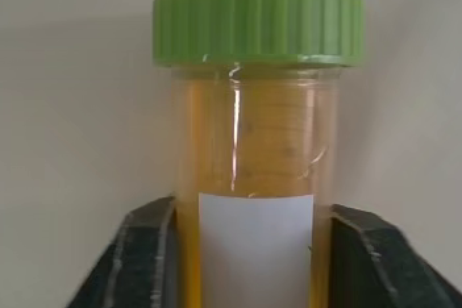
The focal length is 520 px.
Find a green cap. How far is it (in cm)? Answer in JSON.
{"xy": [234, 20], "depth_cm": 7.5}
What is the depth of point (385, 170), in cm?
11.4
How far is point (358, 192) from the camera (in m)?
0.115
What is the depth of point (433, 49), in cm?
11.3
